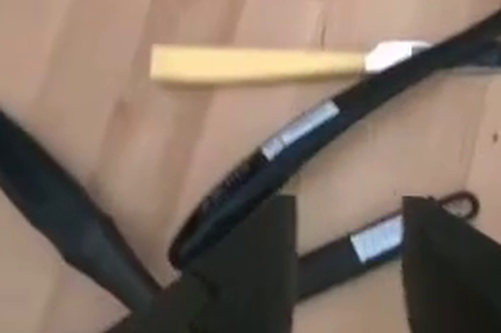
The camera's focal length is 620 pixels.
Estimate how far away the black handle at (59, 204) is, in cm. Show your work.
Actual span ≈ 2.7 cm
Edges: (35, 227), (78, 187)
Apparent span = √((78 − 35)² + (227 − 187)²) = 59 px
Depth = focal length × actual span ÷ apparent span = 620 × 2.7 ÷ 59 = 28.4 cm
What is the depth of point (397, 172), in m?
0.30
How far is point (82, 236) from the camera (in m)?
0.28
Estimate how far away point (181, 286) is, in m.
0.07
